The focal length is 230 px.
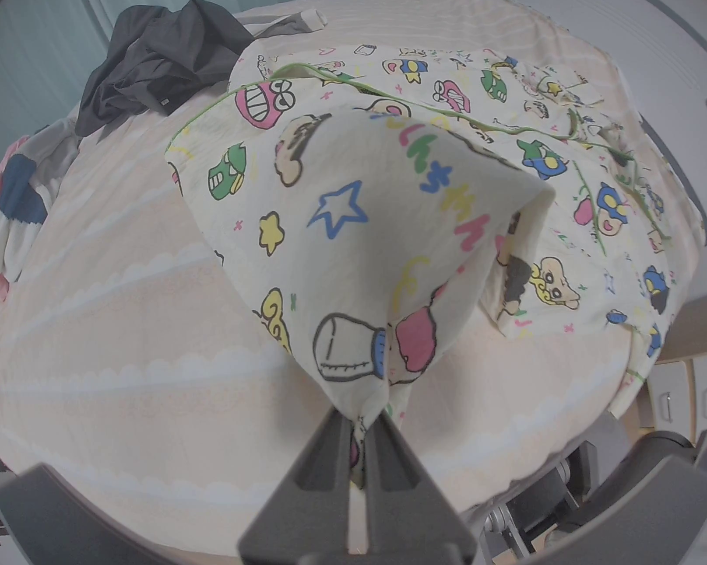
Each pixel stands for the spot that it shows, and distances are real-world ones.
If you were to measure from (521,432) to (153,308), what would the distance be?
247mm

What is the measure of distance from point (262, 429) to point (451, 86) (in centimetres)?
31.3

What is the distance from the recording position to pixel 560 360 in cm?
10.8

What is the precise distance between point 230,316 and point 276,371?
0.042 metres

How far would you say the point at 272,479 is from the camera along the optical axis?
9.3 centimetres

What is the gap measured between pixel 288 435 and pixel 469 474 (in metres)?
0.103

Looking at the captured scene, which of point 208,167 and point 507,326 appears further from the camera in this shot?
point 208,167

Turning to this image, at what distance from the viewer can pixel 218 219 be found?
13.0cm

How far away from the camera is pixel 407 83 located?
0.146 metres

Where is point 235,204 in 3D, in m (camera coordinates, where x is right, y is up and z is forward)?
(-0.071, 0.047, 0.123)

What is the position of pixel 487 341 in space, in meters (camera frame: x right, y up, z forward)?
(0.075, -0.033, 0.113)

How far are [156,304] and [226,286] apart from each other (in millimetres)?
58

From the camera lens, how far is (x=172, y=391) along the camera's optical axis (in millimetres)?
106

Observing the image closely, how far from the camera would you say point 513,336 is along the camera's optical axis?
0.113m

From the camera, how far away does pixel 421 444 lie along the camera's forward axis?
0.099m

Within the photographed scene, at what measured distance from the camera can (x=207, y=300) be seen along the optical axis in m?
0.123

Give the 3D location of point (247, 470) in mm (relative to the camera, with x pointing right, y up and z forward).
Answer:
(-58, -102, 94)

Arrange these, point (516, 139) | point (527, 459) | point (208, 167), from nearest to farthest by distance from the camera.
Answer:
point (527, 459) < point (208, 167) < point (516, 139)

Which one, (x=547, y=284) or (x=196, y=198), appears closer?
(x=547, y=284)

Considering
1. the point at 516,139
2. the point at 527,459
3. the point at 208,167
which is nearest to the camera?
the point at 527,459

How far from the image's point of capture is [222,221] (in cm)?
12.8

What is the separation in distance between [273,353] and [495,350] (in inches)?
4.83

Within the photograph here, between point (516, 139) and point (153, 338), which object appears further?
point (516, 139)
